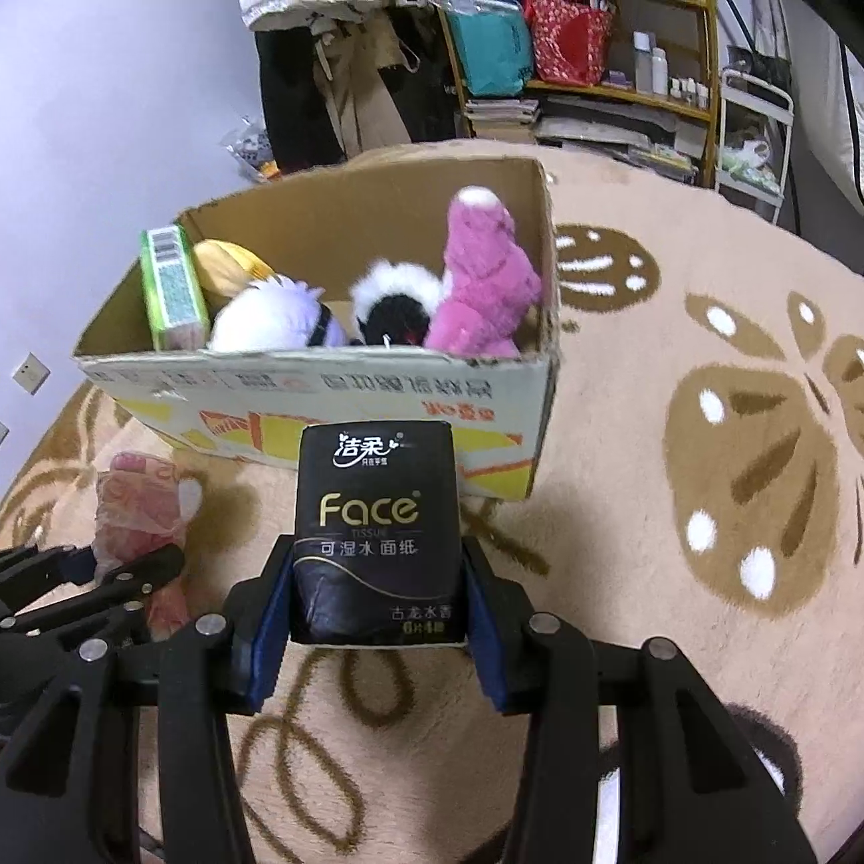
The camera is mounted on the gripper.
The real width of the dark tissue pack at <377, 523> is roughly 4.4cm.
